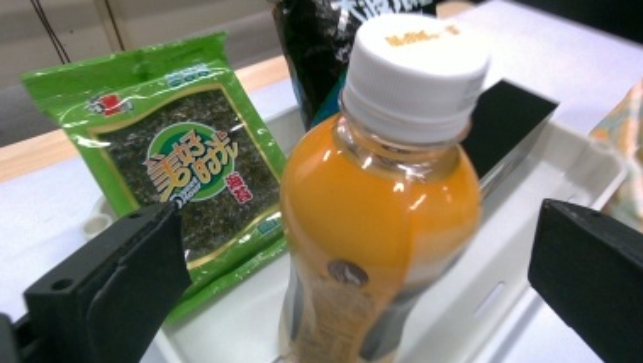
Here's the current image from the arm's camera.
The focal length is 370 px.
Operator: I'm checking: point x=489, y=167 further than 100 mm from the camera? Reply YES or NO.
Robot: YES
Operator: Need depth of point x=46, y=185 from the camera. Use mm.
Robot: 267
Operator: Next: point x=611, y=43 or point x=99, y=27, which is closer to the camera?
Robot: point x=611, y=43
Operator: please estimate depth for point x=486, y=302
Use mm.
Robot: 223
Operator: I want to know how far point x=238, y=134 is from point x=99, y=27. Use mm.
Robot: 1273
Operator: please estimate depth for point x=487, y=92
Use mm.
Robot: 285
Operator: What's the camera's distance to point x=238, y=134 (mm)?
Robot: 242
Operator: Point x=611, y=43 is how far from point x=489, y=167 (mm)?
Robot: 459
